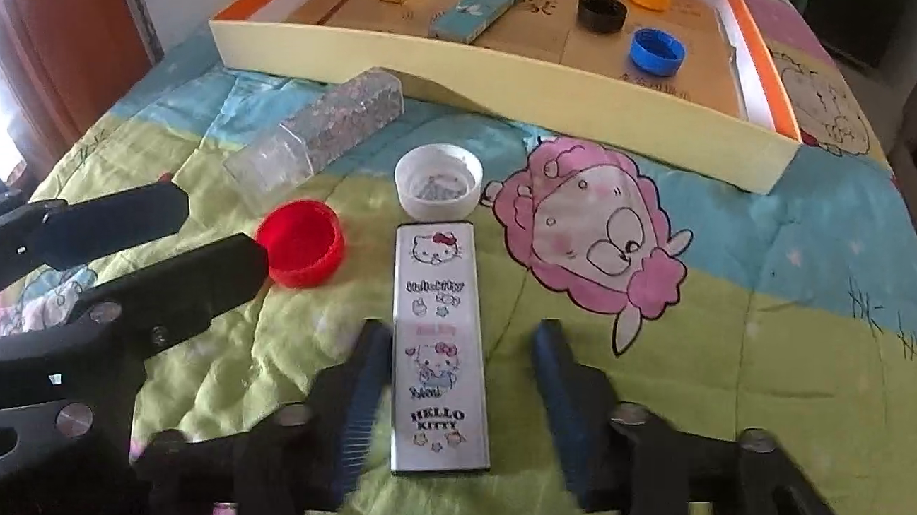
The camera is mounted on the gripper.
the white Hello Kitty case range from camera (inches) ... 4
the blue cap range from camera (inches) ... 9
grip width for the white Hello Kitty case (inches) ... 1
